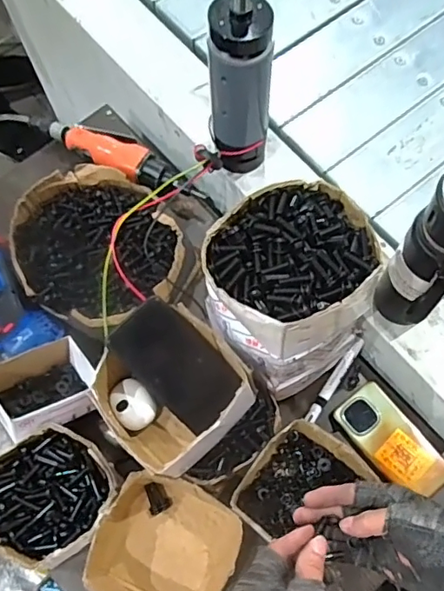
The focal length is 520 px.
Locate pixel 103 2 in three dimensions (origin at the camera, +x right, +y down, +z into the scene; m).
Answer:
(-0.181, -0.450, 0.910)

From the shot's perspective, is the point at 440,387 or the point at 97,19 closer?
the point at 440,387

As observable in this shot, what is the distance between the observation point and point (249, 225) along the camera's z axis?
1.709 ft

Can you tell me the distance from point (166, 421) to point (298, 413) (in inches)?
7.41

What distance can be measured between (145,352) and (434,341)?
36.7 centimetres

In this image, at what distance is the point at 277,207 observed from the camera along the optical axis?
0.518 metres

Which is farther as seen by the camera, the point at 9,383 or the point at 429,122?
the point at 429,122

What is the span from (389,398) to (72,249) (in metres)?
0.474

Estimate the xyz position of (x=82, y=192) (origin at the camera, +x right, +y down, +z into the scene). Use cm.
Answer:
(-19.7, -14.1, 79.0)

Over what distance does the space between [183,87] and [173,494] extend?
58.7 centimetres

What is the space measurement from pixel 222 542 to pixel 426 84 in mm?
728

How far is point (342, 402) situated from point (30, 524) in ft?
1.360

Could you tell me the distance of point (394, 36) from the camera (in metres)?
0.867

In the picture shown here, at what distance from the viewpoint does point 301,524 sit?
456mm

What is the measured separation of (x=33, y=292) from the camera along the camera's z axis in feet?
2.320

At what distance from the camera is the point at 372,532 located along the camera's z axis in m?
0.419

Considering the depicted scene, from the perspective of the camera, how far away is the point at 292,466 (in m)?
0.647

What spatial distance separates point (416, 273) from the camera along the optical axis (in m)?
0.548

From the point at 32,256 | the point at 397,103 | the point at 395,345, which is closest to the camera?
the point at 395,345

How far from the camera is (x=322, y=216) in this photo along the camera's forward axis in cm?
51.8

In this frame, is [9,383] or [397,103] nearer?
[9,383]

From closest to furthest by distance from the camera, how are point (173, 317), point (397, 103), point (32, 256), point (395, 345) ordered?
point (173, 317) < point (395, 345) < point (32, 256) < point (397, 103)

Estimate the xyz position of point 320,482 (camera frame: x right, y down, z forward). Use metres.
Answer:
(0.125, 0.238, 0.630)
